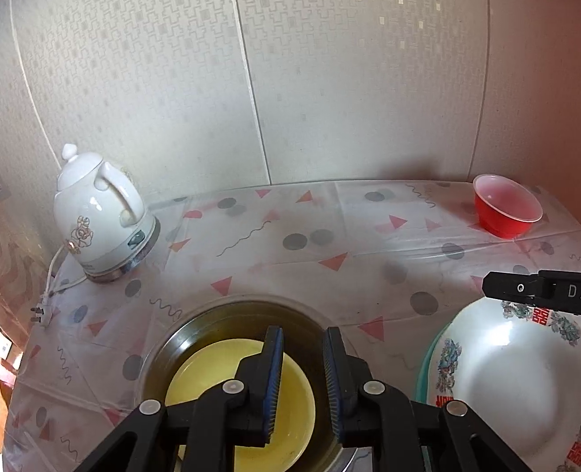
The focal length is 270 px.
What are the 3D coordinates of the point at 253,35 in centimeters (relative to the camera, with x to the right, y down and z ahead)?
(-5.3, -27.8, 29.9)

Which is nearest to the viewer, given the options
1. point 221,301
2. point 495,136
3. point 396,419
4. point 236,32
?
point 396,419

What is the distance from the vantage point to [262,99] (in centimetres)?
36.7

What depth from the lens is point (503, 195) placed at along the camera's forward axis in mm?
331

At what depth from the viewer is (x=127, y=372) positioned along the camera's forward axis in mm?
229

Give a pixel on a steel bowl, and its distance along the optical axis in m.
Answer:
(198,326), 0.215 m

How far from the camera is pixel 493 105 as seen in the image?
1.167 ft

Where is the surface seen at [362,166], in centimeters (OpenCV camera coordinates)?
(12.1, -12.0, 44.9)

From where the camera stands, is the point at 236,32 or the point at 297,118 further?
the point at 297,118

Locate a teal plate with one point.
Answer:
[426,353]

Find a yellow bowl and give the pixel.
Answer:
(215, 379)

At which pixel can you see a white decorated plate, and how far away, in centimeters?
(513, 370), 16.8 centimeters

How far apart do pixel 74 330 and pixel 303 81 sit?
1.572 ft

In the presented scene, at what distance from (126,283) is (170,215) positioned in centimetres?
14.5

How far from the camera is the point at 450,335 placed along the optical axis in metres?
0.179

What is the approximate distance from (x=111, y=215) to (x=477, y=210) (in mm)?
503

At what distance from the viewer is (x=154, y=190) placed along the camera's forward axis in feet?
1.469

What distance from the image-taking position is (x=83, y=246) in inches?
11.58

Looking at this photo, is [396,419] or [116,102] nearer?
[396,419]

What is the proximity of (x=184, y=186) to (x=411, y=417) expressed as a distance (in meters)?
0.473

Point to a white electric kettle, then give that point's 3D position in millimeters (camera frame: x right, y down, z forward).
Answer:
(95, 228), at (-256, -16, 293)

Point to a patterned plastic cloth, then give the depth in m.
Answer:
(304,242), 0.343 m

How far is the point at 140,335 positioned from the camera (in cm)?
26.5
